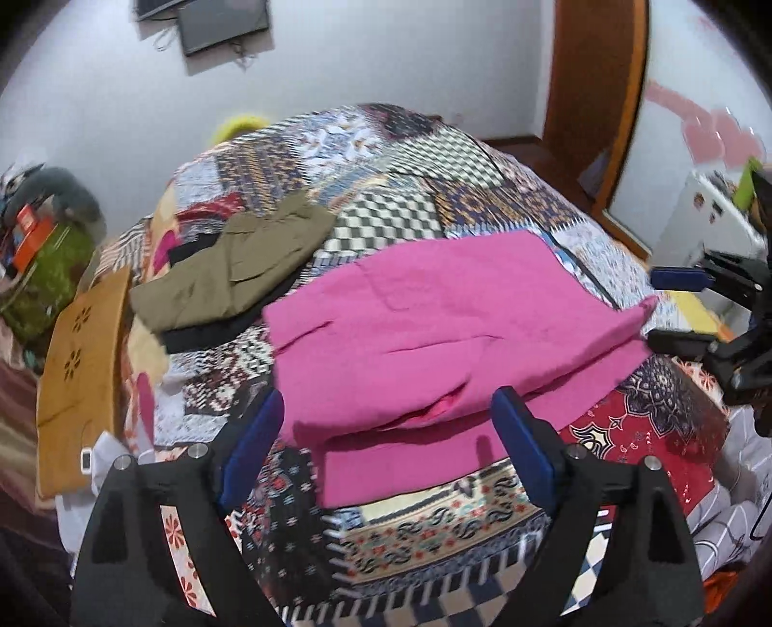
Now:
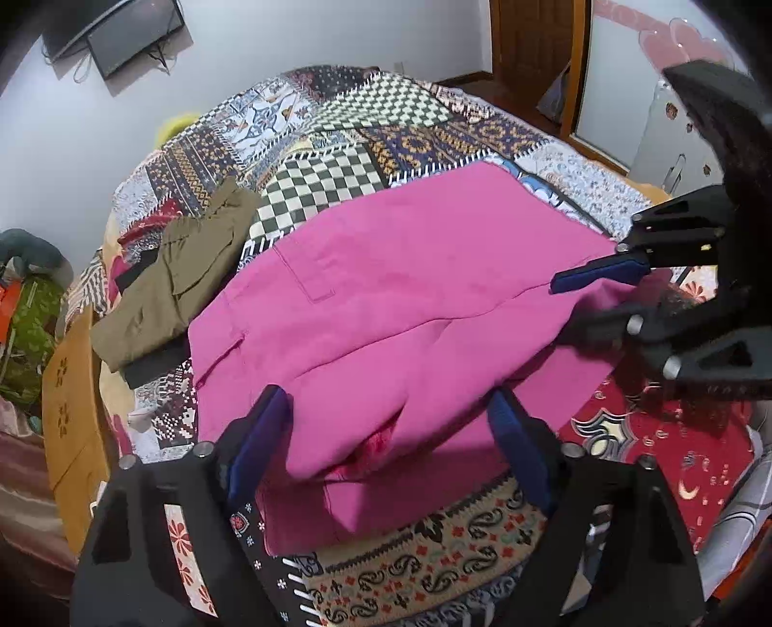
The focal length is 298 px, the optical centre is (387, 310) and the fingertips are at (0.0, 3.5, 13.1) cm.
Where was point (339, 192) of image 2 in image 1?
[405, 231]
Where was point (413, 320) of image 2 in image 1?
[468, 334]
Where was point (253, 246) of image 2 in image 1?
[329, 258]
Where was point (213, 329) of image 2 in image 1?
[297, 312]
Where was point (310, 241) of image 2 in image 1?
[391, 267]
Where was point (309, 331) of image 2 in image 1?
[387, 328]
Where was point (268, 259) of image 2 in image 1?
[351, 271]
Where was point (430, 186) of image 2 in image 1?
[487, 243]
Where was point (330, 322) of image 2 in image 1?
[405, 325]
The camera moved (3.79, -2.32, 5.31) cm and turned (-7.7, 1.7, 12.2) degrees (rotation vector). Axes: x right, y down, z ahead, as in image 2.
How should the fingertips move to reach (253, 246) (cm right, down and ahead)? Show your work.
In image 1: (329, 258)
Lens distortion: too large to triangulate
Depth by eye ≈ 26.0 cm
Right of the camera ≈ -12.8 cm
Down from the camera ≈ -6.2 cm
From the fingertips = (right, down, depth) - fingertips = (-12.8, -6.2, 26.0) - (0.0, 3.5, 13.1) = (-12.8, -9.7, 12.9) cm
If I closed now, would that point be between the fingertips? no
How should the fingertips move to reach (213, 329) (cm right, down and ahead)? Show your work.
In image 1: (297, 312)
Lens distortion: too large to triangulate
Depth by eye ≈ 17.5 cm
Right of the camera ≈ -11.6 cm
Down from the camera ≈ 1.2 cm
From the fingertips = (right, down, depth) - fingertips = (-11.6, 1.2, 17.5) - (0.0, 3.5, 13.1) = (-11.6, -2.3, 4.4) cm
If I closed now, would that point be between the fingertips? no
